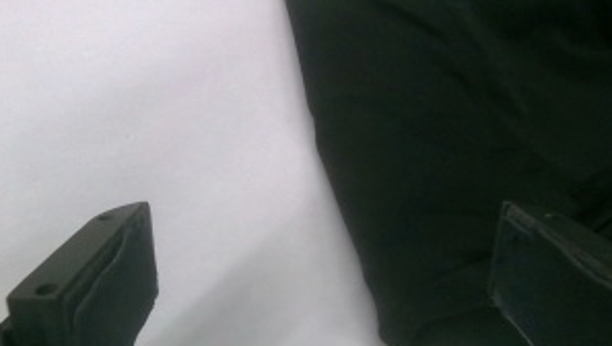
**Report the depth value at the spot at 215,81. Give it in inches. Number only.**
7.4

**Depth of the spot at 433,266 from the viewer? Give it in inches. Number only.**
6.0

**how far past the spot at 250,303 is the spot at 149,141, depth-wise
Give it in inches. Number only.**
1.0

**depth of the spot at 205,147
Give it in inches. Number only.**
6.7

**What's the distance to the spot at 474,241 from the camera position? Give it in inches. Number only.**
6.3

**What's the range from the camera to the spot at 336,202? Give it in inches. Number only.**
6.6

